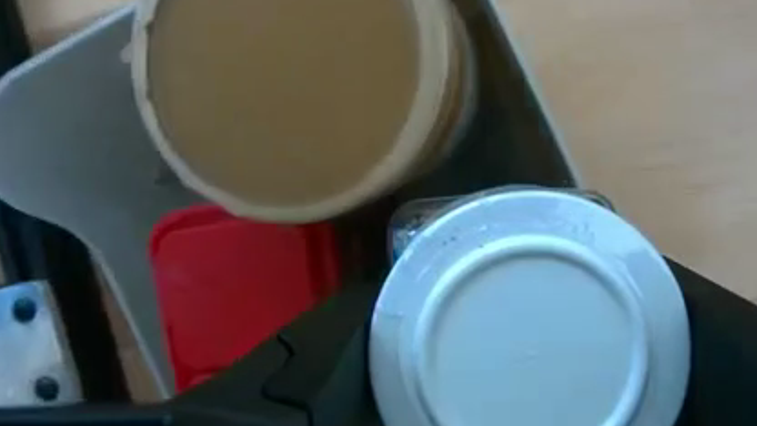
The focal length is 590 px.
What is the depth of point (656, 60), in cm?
20.3
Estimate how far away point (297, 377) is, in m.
0.064
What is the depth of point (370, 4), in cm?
10.2
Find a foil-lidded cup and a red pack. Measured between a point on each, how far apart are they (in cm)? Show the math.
Foil-lidded cup: pixel (526, 337), depth ≈ 7.8 cm
Red pack: pixel (241, 292), depth ≈ 14.1 cm
Difference across the image ≈ 6.1 cm
Depth difference = 14.1 − 7.8 = 6.3 cm
Distance = √(difference across the image² + depth difference²) = √(6.1² + 6.3²) = 8.8 cm
